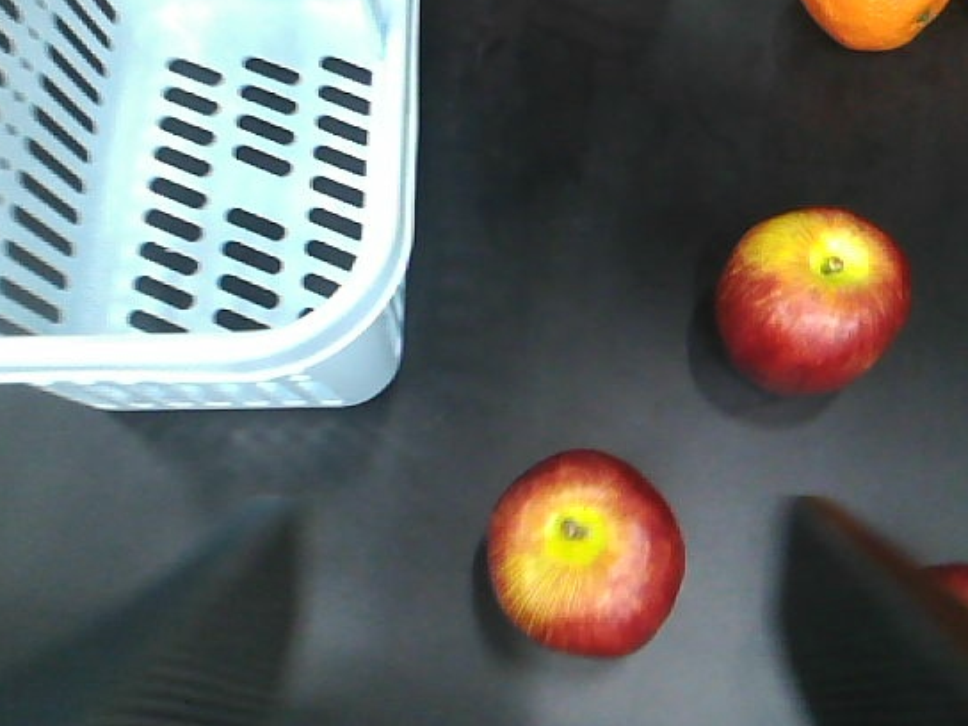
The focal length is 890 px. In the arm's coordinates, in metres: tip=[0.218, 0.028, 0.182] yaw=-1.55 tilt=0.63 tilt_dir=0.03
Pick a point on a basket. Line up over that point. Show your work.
Basket: at (194, 111)
Going straight down, the gripper lands at: (521, 579)
Offset right in the picture ≈ -0.172 m
Offset up in the picture ≈ 0.232 m
Picture right, in the arm's axes = (cos(yaw), sin(yaw)) = (cos(-1.55), sin(-1.55)) = (0.021, -1.000)
Picture up, in the arm's axes = (-sin(yaw), cos(yaw)) = (1.000, 0.021)
Move = offset right × picture right + offset up × picture up = -0.172 × (0.021, -1.000) + 0.232 × (1.000, 0.021) = (0.228, 0.177) m
Target = tip + move = (0.218, 0.028) + (0.228, 0.177) = (0.446, 0.205) m
Distance to move = √(0.228² + 0.177²) = 0.289 m
Already lined up (within 0.02 m)? 0.289 ≥ 0.02, so no
